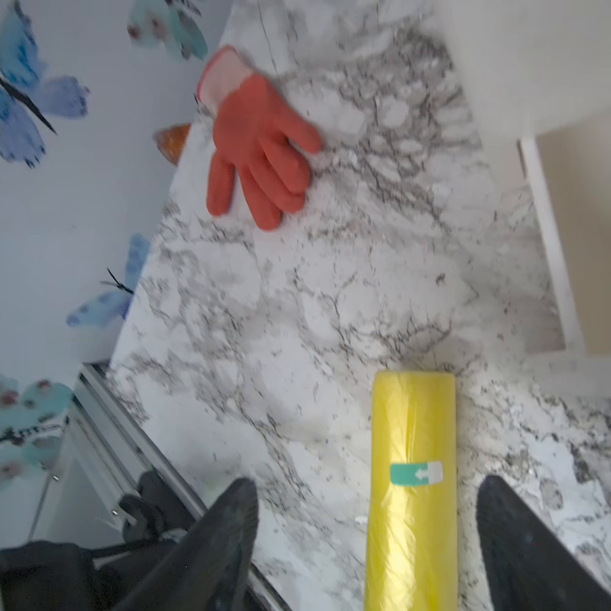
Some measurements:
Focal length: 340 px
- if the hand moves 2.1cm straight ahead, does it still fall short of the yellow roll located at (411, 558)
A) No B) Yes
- B
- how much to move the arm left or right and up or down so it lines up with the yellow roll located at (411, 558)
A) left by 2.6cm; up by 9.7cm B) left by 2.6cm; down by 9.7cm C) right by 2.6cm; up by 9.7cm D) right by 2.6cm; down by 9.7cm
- D
